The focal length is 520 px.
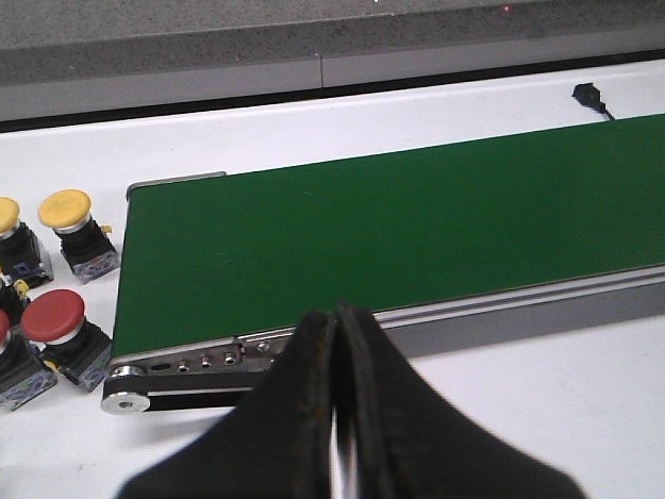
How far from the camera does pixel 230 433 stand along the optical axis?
6.8cm

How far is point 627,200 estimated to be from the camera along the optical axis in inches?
15.72

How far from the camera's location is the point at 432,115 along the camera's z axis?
1.912ft

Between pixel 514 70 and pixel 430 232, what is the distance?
0.349 m

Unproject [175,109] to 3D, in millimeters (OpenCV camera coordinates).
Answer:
(-178, -159, 589)

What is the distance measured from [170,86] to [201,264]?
0.285 m

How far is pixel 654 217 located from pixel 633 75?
0.326 m

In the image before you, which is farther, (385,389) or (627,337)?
(627,337)

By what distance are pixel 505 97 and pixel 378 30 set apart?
0.169 metres

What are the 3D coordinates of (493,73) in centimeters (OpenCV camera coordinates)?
(19.3, -21.1, 62.5)

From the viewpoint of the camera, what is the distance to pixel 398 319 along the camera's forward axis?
349 mm

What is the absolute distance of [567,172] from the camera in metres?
0.420

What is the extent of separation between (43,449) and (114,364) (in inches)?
3.91

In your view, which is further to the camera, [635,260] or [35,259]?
[35,259]

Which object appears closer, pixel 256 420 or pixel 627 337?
pixel 256 420

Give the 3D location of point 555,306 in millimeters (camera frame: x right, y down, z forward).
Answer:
(160, 41, 380)

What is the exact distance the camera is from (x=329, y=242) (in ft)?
1.249

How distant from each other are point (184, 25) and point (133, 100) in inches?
4.16

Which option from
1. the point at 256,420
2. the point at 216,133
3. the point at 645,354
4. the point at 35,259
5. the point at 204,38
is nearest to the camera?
the point at 256,420

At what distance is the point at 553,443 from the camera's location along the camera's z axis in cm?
36.0

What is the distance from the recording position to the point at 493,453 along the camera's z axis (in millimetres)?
62

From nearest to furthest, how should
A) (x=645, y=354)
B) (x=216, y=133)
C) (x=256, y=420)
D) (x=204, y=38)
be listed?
(x=256, y=420) < (x=645, y=354) < (x=204, y=38) < (x=216, y=133)

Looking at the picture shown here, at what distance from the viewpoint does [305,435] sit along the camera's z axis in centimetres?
6.7
